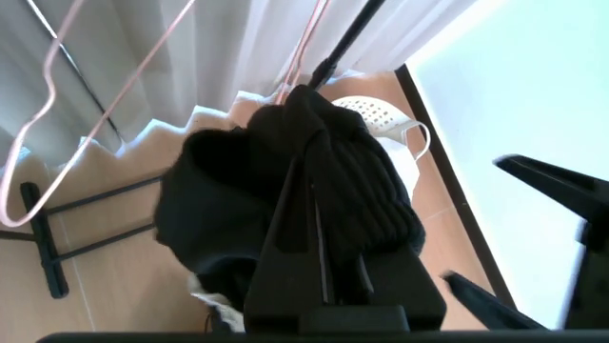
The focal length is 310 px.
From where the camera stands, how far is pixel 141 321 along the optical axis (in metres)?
1.064

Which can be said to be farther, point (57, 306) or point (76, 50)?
point (57, 306)

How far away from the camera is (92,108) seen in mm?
856

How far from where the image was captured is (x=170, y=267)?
114.2 centimetres

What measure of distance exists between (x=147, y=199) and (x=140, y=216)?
0.067 m

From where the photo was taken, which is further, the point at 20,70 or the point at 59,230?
the point at 59,230

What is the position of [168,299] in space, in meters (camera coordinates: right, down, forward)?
(-0.476, 0.459, 1.110)

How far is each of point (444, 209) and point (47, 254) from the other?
173.1 centimetres

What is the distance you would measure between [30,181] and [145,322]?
1.989 feet

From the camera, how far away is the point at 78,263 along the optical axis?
1.047 m

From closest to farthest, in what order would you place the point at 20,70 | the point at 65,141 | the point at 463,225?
the point at 20,70
the point at 65,141
the point at 463,225

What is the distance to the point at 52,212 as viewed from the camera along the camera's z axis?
1.034 metres

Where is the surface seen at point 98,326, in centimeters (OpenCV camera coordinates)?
(-67.4, 51.3, 102.2)

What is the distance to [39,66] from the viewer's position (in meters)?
0.665

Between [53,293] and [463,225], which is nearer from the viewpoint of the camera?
[53,293]

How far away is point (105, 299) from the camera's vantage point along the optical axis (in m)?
1.046

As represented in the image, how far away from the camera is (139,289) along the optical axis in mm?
1089

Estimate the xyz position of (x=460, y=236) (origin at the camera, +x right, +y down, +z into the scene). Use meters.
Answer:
(0.841, 0.342, 1.633)

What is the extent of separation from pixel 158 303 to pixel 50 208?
48.0 cm

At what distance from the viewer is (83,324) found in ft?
3.309

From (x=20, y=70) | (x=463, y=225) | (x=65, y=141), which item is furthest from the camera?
(x=463, y=225)

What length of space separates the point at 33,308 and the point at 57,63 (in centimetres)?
80.6

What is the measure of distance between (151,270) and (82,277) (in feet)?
0.702
